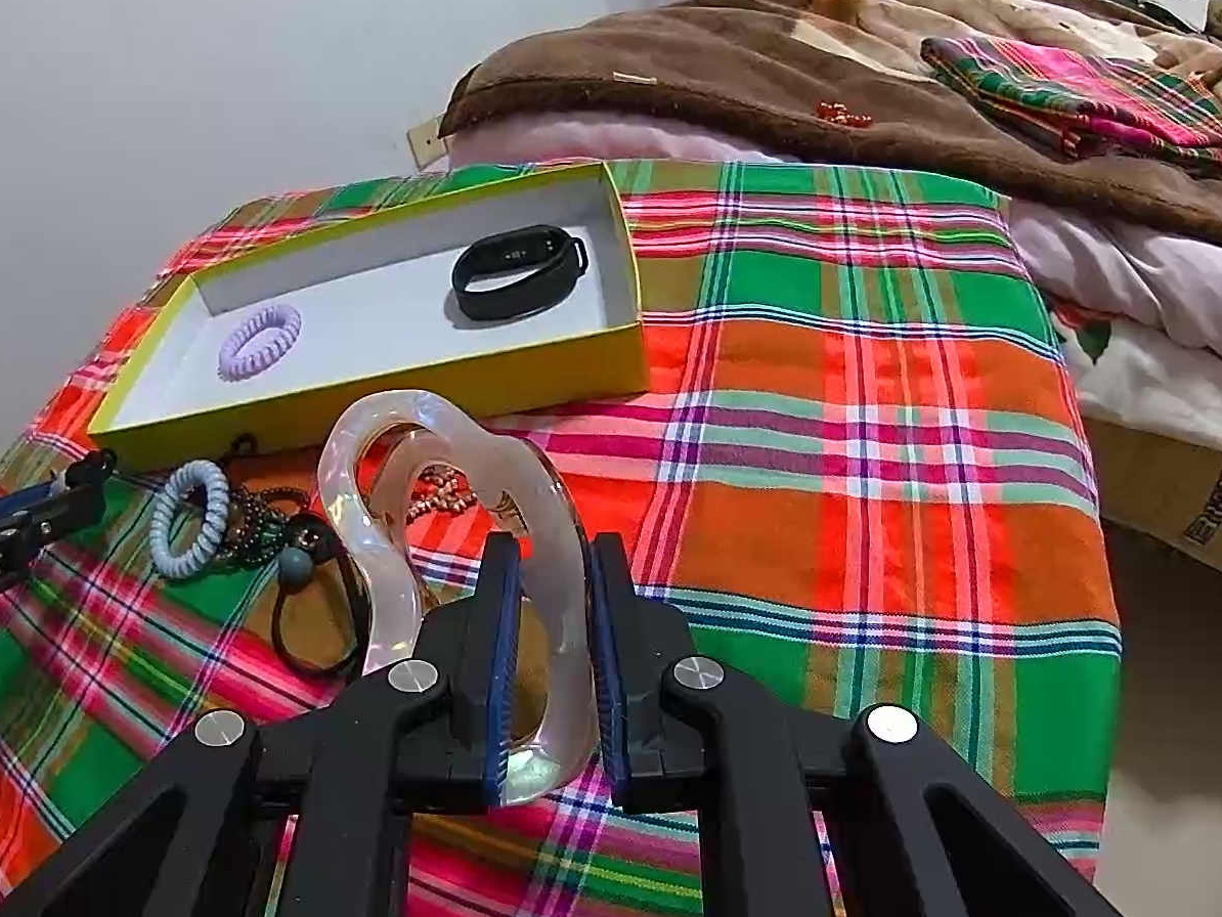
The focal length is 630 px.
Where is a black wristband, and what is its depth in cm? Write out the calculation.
Position in the image: (560, 260)
Opposite edges: (453, 290), (587, 256)
Span in the image = sqrt((587 - 453)**2 + (290 - 256)**2) = 138 px
Real span ~ 6.9 cm
Depth = focal length * real span / span in the image = 630 * 6.9 / 138 = 31.5 cm
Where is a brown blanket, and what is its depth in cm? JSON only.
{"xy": [747, 61], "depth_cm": 51.6}
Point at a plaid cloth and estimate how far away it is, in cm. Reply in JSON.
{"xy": [849, 468], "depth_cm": 19.2}
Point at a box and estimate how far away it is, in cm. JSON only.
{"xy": [366, 282], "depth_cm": 35.3}
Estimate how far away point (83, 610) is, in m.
0.22
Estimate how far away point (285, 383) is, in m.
0.30
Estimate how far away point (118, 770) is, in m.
0.16
